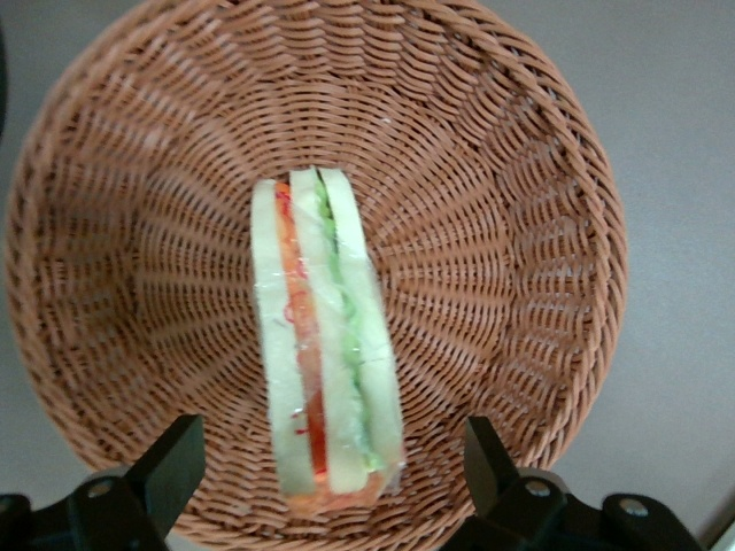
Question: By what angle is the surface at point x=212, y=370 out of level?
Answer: 2 degrees

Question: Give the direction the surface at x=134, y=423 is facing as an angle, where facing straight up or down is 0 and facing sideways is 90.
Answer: 58 degrees

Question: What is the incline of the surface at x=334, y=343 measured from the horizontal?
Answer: 43 degrees

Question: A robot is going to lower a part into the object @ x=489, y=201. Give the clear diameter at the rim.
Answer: 27.4 centimeters

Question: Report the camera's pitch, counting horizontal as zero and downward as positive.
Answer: 82 degrees

